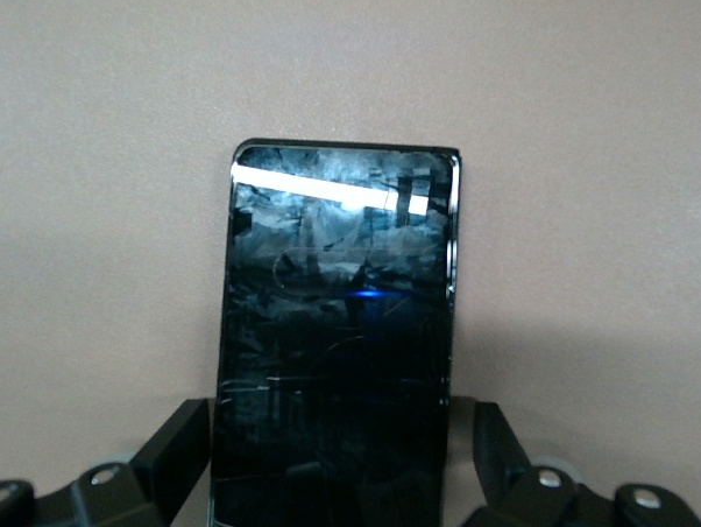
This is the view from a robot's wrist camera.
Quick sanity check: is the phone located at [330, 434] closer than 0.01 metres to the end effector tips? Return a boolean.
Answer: false
